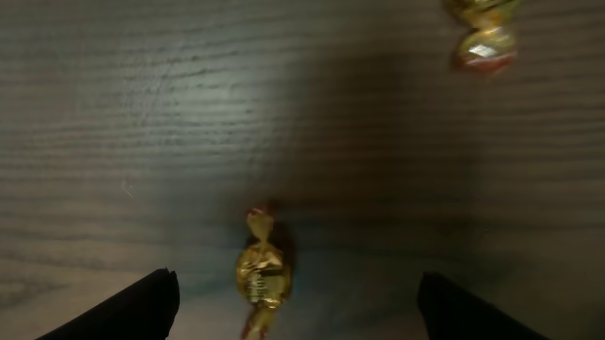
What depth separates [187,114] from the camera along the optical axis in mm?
119

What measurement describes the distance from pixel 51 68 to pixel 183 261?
8.7 cm

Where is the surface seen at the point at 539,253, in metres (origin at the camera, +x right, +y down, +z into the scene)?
(0.095, 0.033, 0.126)

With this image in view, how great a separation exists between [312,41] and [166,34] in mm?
52

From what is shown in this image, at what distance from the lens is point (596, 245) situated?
0.12m

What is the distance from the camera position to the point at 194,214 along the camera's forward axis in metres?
0.12

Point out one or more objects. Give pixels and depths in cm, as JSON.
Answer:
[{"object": "gold candy", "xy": [262, 277], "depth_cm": 11.4}]

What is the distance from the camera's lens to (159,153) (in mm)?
121

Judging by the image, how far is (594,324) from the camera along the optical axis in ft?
0.43

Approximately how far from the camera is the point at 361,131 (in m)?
0.12

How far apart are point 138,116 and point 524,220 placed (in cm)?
15.4

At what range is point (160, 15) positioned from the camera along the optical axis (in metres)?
0.11

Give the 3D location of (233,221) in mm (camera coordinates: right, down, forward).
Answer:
(-27, 20, 125)

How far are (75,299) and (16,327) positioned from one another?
3.0 cm

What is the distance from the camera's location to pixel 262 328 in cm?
12.7
